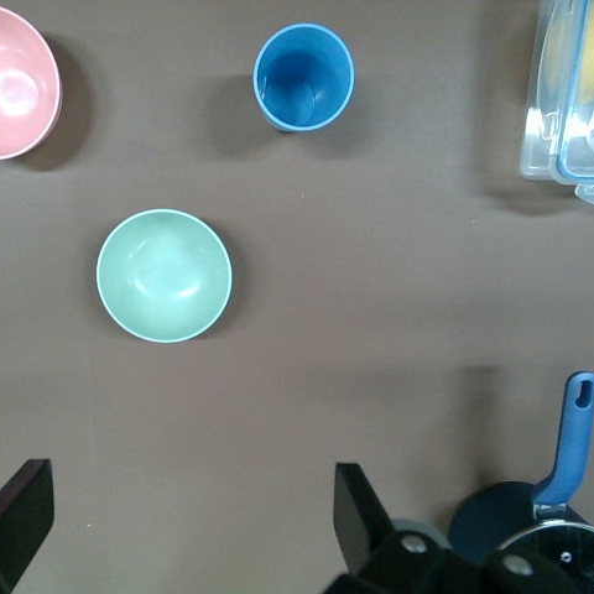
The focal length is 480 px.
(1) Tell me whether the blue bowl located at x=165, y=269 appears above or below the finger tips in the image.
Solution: Above.
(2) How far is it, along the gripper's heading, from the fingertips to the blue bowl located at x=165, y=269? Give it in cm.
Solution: 37.5 cm.
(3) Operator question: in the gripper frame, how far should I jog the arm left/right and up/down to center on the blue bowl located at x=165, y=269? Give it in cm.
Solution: Left 5.7 cm; up 5.0 cm.
